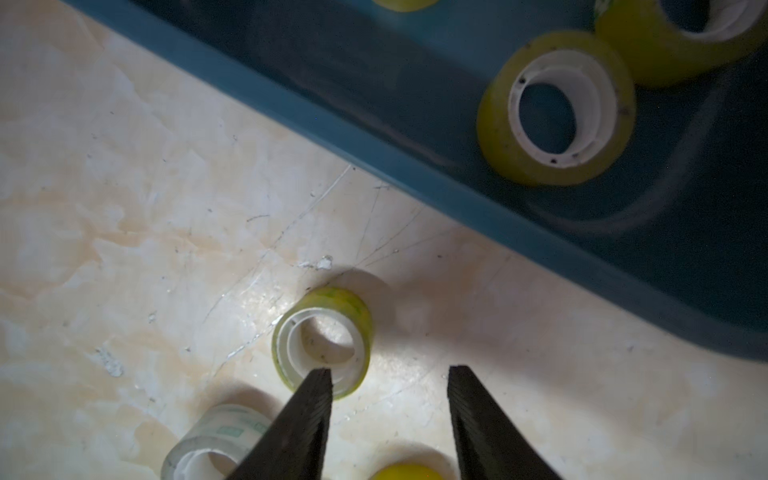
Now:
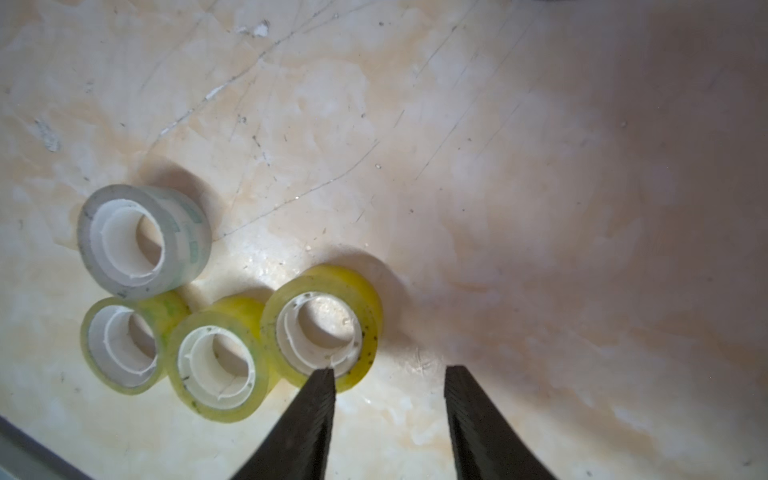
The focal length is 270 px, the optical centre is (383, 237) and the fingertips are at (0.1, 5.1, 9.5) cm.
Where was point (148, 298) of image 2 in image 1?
out of view
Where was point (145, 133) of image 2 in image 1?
[212, 356]
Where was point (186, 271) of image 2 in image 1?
out of view
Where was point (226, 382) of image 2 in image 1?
out of view
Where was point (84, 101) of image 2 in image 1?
[147, 331]
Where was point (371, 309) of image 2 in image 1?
out of view
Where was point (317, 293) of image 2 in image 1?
out of view
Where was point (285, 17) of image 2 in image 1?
[346, 252]
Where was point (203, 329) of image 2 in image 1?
out of view
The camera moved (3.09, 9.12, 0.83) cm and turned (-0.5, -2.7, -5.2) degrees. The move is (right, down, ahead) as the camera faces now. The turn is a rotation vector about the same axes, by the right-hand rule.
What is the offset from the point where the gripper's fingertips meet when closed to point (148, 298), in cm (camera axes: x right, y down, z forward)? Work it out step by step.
Match in image 1: out of view, so can't triangulate
Depth by eye ~ 11.6 cm
Right of the camera ~ -10.2 cm
Down from the camera ~ 2.5 cm
Offset = (right, down, depth) - fingertips = (-10.2, 2.5, 11.6) - (0.1, 5.1, 9.5) = (-10.3, -2.6, 2.1) cm
Is that point where the fingertips would close? no
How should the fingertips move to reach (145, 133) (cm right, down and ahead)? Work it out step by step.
Match in image 1: (212, 356)
Lens distortion: small
Corrected for the turn = (212, 356) rotated by (0.5, 2.7, 5.2) degrees = (220, 335)
Shift in y = 335 - 133 = 202 px
Pixels from centre = 335 - 237 = 98 px
Depth = (focal length * move down - pixels from centre * move ahead) / shift = (270 * 9.12 - 98 * 0.83) / 202 = (2462.4 - 81.34) / 202 = 2381.06 / 202 = 11.8 cm
Right of the camera ~ -10.5 cm
Down from the camera ~ -4.3 cm
Offset = (right, down, depth) - fingertips = (-10.5, -4.3, 11.8) - (0.1, 5.1, 9.5) = (-10.6, -9.4, 2.3) cm
Is that point where the fingertips would close? no
